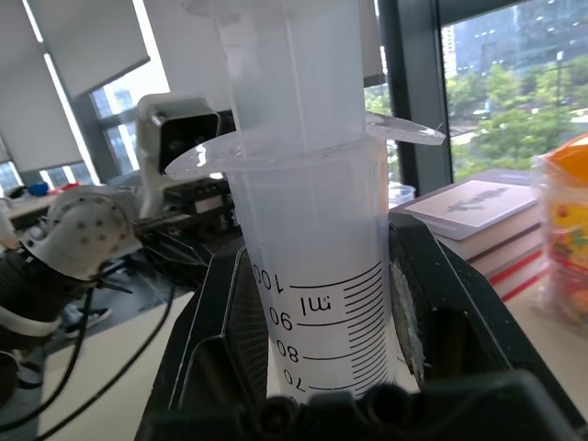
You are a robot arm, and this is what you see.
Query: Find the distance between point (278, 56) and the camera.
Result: 6.5 cm
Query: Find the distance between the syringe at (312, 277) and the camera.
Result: 7.6 cm
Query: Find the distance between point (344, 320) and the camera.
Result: 8.1 cm
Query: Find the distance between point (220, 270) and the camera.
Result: 7.7 cm
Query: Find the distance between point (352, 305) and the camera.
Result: 8.0 cm
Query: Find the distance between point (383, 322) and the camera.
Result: 8.7 cm
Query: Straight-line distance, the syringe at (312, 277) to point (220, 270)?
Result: 1.9 cm
